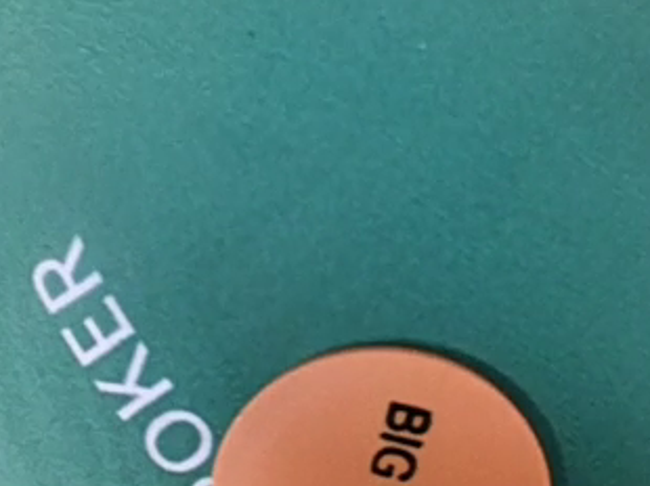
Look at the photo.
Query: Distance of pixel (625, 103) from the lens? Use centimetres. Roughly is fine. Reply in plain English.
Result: Roughly 9 centimeters.
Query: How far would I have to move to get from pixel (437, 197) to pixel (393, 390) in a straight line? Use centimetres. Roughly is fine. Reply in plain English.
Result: Roughly 3 centimeters in a straight line.
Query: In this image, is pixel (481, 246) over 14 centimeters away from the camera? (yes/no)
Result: no
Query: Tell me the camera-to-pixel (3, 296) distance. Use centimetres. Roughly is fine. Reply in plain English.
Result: About 10 centimeters.
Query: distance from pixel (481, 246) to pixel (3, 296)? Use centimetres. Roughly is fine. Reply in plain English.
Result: 7 centimeters
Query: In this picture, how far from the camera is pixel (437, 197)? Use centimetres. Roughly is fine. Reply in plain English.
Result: About 9 centimeters.
